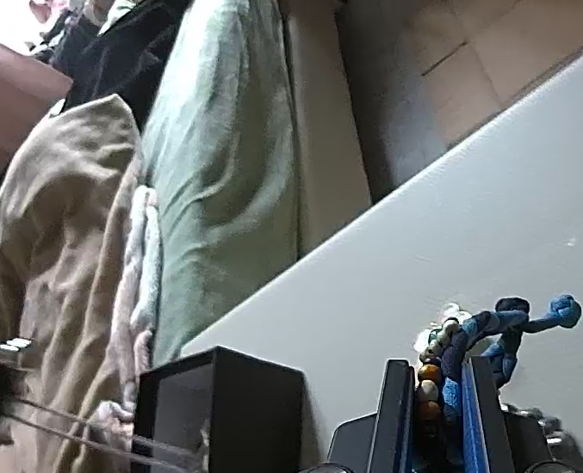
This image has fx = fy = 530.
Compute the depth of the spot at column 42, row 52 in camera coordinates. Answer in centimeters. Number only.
189.6
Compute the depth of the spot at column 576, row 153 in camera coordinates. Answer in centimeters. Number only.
20.4
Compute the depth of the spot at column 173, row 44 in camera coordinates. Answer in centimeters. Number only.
99.3
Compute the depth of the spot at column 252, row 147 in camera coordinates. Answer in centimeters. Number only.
71.3
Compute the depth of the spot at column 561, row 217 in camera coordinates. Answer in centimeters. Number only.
19.9
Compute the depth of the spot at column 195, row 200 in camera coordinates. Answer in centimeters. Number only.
58.7
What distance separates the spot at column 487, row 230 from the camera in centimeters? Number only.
23.0
